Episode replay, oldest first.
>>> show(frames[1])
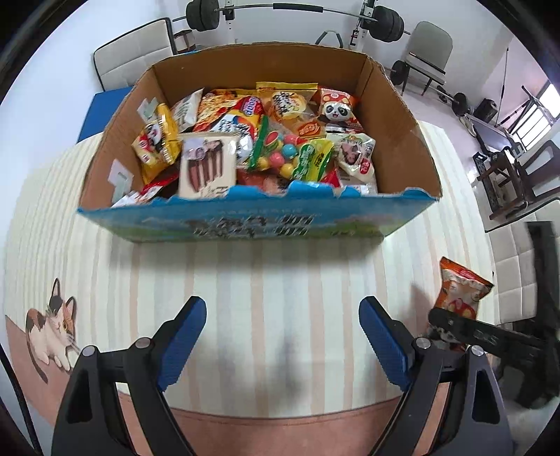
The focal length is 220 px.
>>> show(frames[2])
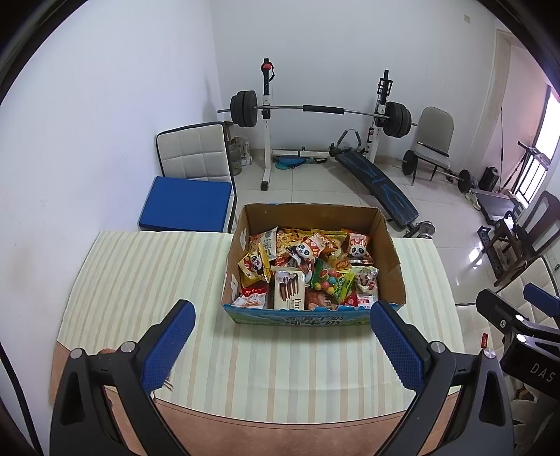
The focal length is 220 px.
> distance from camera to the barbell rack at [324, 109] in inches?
Roughly 57.3 inches
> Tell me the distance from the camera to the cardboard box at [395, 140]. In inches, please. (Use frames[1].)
Roughly 7.6 inches
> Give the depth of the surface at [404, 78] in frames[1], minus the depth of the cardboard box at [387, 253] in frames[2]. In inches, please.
34.5 inches
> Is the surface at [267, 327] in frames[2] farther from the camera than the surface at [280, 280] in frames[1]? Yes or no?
Yes
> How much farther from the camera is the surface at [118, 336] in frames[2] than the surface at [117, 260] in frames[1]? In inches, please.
5.6 inches
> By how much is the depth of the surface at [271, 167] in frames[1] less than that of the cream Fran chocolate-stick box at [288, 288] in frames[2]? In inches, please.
7.0 inches
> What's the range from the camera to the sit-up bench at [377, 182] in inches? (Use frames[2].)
Roughly 63.6 inches
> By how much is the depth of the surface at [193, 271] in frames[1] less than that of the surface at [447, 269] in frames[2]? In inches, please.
40.8 inches
